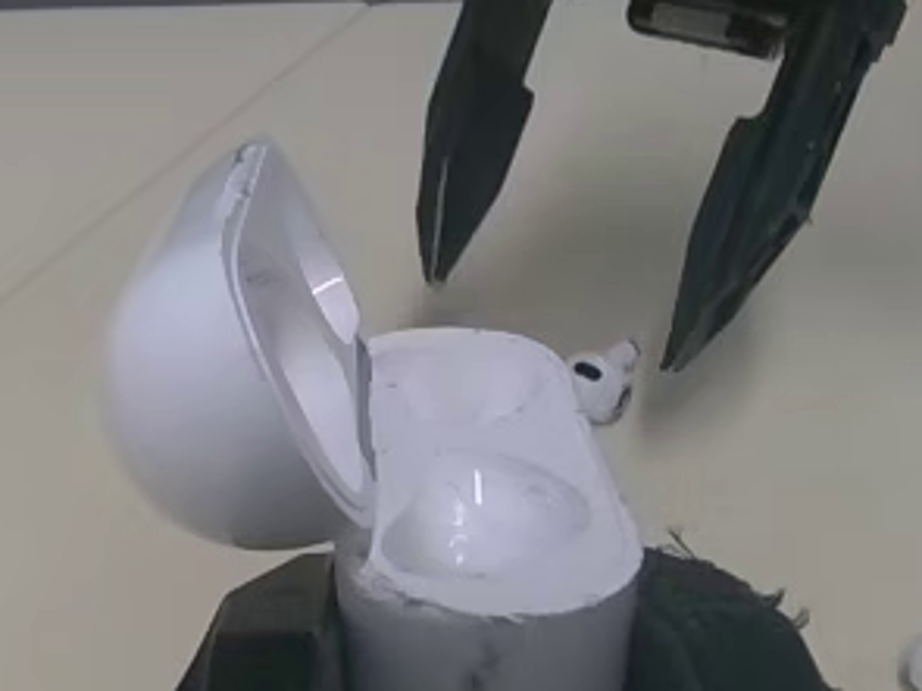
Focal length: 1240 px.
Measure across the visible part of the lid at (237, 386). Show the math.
True span ≈ 2.9 cm
Opposite edges: (224, 159), (247, 546)
Span in the image = √((247 − 224)² + (546 − 159)²) = 388 px
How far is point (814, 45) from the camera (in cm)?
23.3
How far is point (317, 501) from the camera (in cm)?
8.3
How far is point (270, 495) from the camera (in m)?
0.083
